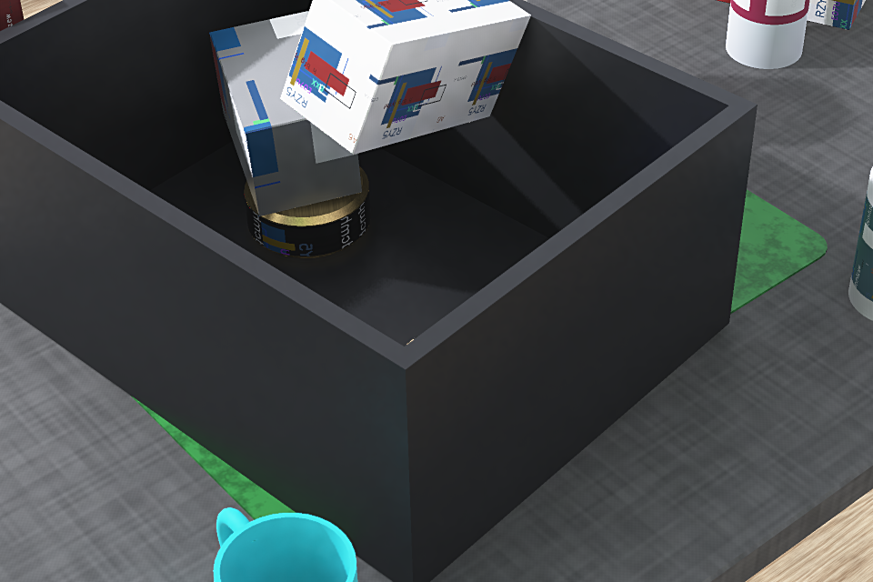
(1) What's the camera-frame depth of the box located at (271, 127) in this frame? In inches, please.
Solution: 43.1
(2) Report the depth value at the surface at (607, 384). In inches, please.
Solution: 39.8
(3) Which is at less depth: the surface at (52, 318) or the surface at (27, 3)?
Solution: surface at (52, 318)
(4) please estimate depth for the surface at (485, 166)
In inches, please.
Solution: 46.6
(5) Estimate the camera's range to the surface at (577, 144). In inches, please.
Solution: 43.6
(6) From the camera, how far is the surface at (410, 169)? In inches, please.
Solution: 48.7
